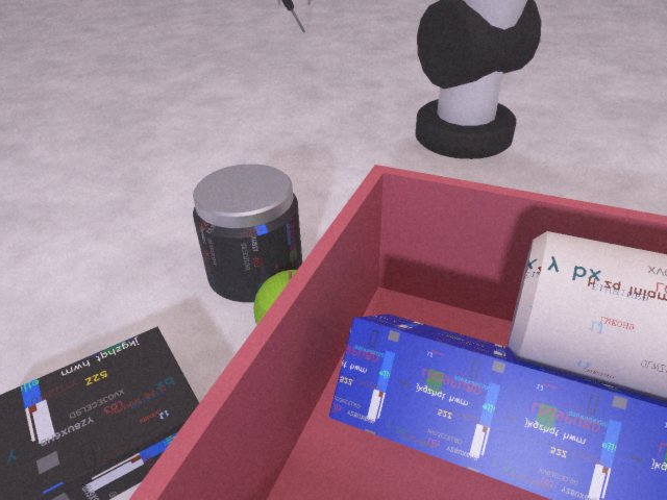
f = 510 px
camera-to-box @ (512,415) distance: 25.6 centimetres
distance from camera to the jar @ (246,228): 40.0 centimetres
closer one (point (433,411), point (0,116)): point (433,411)
